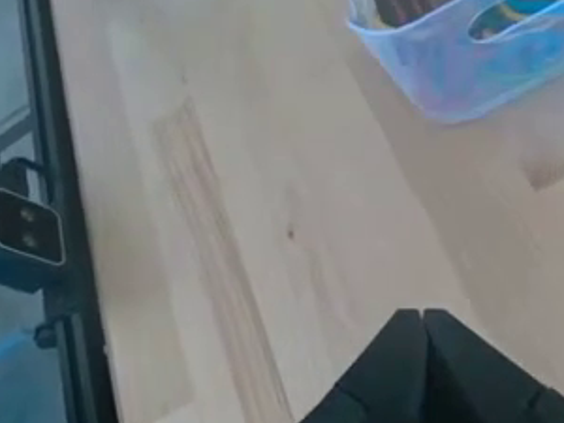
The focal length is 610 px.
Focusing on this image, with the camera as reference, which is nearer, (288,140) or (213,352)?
(213,352)

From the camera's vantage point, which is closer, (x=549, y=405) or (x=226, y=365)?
(x=549, y=405)

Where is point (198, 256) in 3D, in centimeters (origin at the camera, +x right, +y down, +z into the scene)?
(-4.3, 2.5, 33.4)

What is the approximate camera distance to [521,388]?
0.070 m

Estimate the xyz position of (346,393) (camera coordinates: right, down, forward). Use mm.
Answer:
(8, 22, 71)

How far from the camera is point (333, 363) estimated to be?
267mm

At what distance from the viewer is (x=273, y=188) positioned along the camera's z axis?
0.327m

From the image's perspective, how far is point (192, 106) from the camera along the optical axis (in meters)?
0.386

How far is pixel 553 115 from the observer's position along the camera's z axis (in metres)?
0.262

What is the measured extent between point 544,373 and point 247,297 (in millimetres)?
147

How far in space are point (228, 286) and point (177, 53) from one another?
17.7 cm

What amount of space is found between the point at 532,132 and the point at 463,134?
0.032 meters

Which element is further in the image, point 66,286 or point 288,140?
point 66,286

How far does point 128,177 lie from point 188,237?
7.2cm

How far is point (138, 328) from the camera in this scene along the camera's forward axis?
335 mm

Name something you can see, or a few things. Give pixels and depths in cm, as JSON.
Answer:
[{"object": "bin", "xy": [504, 47], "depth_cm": 24.6}]

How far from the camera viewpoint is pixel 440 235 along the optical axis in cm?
26.6

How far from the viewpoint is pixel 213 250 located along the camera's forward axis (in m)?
0.330
